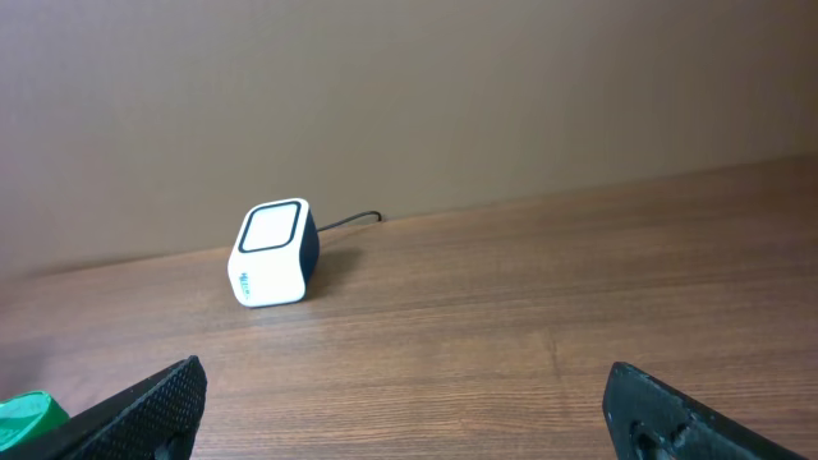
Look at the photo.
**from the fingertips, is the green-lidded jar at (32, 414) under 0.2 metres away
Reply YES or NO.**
NO

